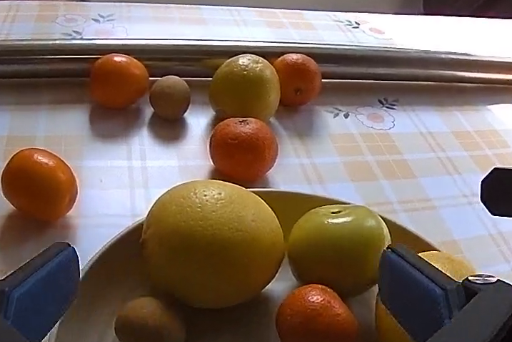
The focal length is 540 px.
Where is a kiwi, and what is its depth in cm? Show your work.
Location: (171, 96)
Edge pixels: (169, 76), (169, 121)
Apparent size = 121 - 76 = 45 px
Real size ~ 2.9 cm
Distance = focal length * real size / apparent size = 540 * 2.9 / 45 = 34.8 cm
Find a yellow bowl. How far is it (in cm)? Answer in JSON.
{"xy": [101, 262], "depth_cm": 21.4}
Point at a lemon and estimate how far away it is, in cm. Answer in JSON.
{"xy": [244, 86], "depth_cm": 33.2}
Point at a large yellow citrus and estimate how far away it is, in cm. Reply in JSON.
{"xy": [212, 243], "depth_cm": 20.4}
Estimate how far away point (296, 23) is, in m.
0.503
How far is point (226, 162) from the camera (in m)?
0.298
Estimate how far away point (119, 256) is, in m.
0.221
